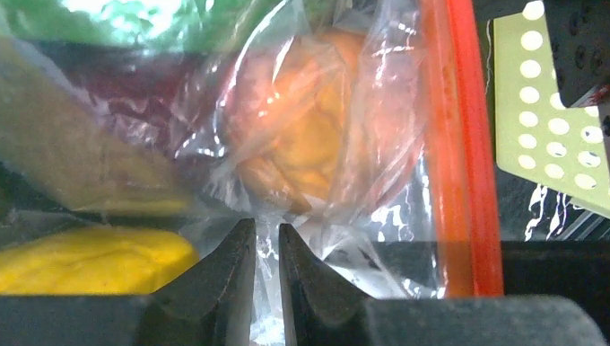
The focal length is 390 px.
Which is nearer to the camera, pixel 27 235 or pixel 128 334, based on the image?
pixel 128 334

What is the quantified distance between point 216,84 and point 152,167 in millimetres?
37

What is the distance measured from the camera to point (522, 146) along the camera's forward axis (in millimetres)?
236

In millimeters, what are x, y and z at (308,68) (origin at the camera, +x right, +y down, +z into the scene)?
(1, -39, 146)

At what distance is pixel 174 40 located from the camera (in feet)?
0.399

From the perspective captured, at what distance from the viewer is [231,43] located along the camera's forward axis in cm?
13.3

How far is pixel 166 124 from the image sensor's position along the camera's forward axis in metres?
0.129

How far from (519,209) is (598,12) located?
0.767 ft

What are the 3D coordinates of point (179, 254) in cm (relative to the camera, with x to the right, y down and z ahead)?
(-4.0, 2.6, 11.9)

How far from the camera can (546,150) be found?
0.731 ft

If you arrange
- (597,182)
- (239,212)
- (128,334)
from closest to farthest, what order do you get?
(128,334) < (239,212) < (597,182)

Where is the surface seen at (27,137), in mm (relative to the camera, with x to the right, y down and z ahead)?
(-83, -10, 108)

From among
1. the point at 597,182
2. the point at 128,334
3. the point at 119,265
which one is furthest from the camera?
the point at 597,182

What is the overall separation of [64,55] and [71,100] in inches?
0.51

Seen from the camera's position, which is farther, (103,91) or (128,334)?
(103,91)

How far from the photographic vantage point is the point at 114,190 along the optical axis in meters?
0.126

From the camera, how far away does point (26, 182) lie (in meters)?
0.112

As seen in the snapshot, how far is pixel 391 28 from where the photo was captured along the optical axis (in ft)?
0.474

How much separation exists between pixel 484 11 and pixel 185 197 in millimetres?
121

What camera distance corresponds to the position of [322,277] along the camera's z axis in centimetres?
8.9

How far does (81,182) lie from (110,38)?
1.84 inches

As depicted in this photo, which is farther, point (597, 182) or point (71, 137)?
point (597, 182)

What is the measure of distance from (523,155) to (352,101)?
0.458 feet
